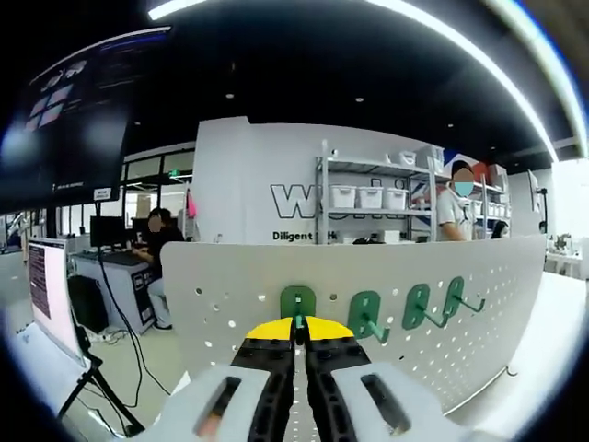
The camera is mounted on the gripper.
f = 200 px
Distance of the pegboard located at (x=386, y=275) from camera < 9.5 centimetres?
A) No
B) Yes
A) No
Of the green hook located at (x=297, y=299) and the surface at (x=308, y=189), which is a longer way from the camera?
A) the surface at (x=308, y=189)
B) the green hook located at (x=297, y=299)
A) the surface at (x=308, y=189)
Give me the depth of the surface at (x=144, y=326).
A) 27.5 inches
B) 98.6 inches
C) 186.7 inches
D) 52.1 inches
D) 52.1 inches
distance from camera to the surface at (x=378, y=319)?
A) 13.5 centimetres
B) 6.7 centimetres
A) 13.5 centimetres
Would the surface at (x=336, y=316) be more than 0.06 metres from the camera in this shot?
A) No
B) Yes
B) Yes
